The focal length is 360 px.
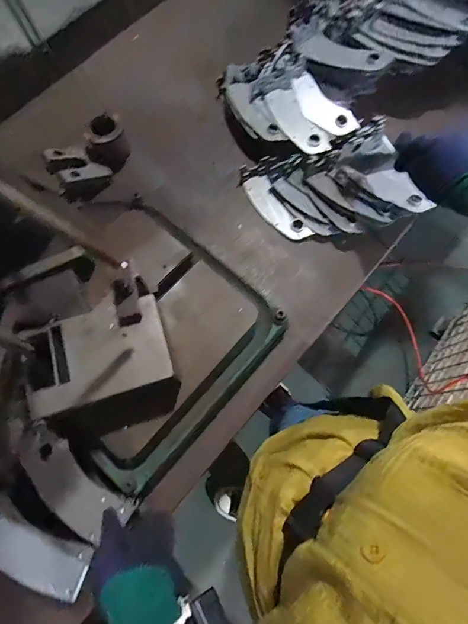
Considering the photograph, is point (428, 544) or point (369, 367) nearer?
point (428, 544)

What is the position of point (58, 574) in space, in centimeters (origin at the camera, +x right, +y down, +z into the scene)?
(-22.5, 33.7, 45.9)

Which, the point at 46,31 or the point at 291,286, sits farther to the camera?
the point at 46,31

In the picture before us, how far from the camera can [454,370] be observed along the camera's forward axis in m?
1.038

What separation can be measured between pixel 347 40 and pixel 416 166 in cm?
40.4

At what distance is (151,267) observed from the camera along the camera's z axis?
581mm

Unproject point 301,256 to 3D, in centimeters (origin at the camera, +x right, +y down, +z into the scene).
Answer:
(12.8, -10.5, 67.3)

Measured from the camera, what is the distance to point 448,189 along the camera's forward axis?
471 mm

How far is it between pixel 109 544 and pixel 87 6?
1.600 metres

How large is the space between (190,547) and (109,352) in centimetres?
90.8

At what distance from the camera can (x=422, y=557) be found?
0.181 metres

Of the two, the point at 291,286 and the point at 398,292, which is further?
the point at 398,292

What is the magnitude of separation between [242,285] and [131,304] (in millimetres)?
192

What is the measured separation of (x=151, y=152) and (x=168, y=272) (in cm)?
32.5

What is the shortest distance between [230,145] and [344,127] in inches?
8.92

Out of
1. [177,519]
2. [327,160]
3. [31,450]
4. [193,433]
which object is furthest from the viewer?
[177,519]

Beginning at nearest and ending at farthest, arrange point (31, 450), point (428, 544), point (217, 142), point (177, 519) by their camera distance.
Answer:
point (428, 544)
point (31, 450)
point (217, 142)
point (177, 519)

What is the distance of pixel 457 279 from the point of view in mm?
1296

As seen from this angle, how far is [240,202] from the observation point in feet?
2.305

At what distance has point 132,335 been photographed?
0.476m

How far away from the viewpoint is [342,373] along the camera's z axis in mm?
1335

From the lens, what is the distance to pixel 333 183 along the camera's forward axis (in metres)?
0.664

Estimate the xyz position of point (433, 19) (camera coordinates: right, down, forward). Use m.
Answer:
(0.376, -0.549, 0.671)
